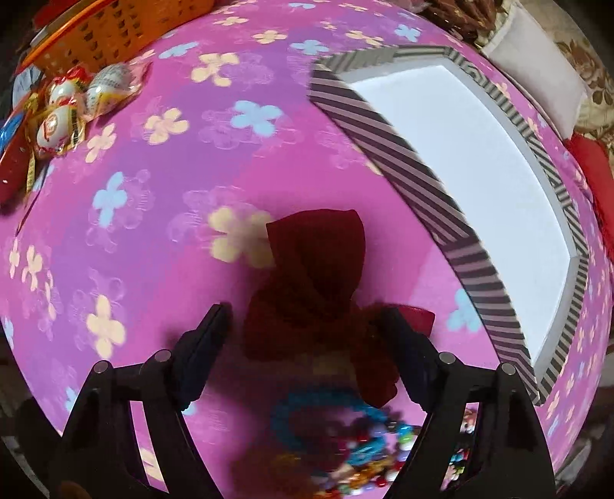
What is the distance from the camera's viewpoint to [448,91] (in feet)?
0.587

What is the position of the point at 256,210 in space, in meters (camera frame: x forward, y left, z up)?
(0.134, 0.027, 0.023)

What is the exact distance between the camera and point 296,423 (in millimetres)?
109

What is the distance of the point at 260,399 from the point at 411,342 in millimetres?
87

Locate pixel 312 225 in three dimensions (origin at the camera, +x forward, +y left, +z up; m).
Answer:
(0.106, -0.004, 0.011)

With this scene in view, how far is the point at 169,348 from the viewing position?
0.367 feet

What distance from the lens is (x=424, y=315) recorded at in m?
0.118

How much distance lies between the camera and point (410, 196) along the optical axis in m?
0.136

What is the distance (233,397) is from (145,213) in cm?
12.5

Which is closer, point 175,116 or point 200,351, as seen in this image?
point 200,351

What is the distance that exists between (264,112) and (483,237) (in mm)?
192

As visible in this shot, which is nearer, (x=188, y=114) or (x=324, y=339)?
(x=324, y=339)

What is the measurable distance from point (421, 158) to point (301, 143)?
0.080m

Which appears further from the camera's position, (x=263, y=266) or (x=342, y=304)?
(x=263, y=266)

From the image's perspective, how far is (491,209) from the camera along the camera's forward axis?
0.151m

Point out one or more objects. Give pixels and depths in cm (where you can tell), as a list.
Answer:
- pink flowered cloth (161,214): 12.8 cm
- orange basket (103,30)
- dark red fabric bow (307,291): 10.6 cm

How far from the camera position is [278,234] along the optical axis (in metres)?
0.109

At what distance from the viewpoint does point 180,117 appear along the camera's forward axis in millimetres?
145
